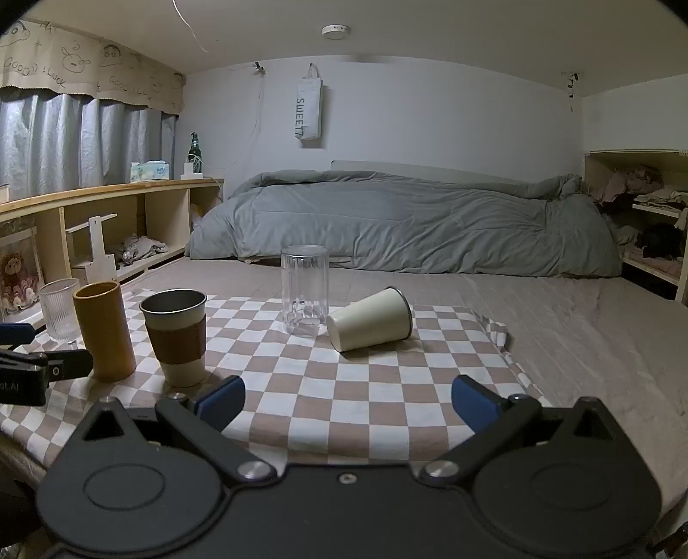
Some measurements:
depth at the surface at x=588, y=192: 131 centimeters
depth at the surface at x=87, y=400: 29 centimeters
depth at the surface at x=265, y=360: 42 centimeters
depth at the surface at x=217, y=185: 145 centimeters
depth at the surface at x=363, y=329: 43 centimeters
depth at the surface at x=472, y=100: 129 centimeters
